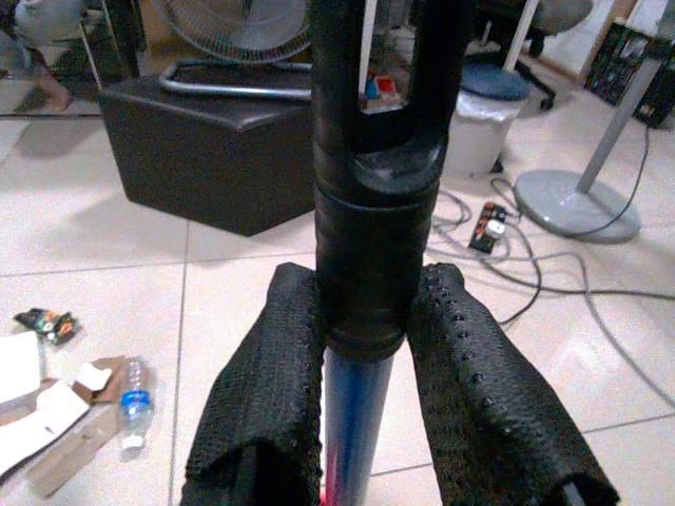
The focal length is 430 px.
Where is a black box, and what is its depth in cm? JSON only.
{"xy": [222, 162], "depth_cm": 96.1}
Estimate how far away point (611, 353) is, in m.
0.916
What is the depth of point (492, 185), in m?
1.380
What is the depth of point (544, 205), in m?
1.257
